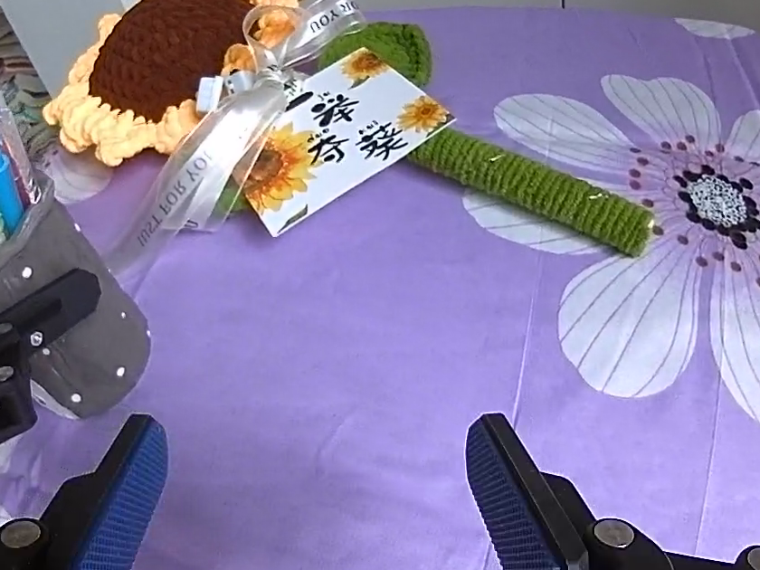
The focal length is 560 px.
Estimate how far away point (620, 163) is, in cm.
25.6
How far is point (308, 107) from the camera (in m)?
0.297
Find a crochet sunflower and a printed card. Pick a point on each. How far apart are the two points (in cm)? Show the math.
Crochet sunflower: at (125, 100), depth ≈ 33.9 cm
Printed card: at (356, 117), depth ≈ 28.4 cm
Difference in the image plane ≈ 15.1 cm
Depth difference = 33.9 - 28.4 = 5.5 cm
Distance = √(difference in the image plane² + depth difference²) = √(15.1² + 5.5²) = 16.1 cm
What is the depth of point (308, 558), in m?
0.177
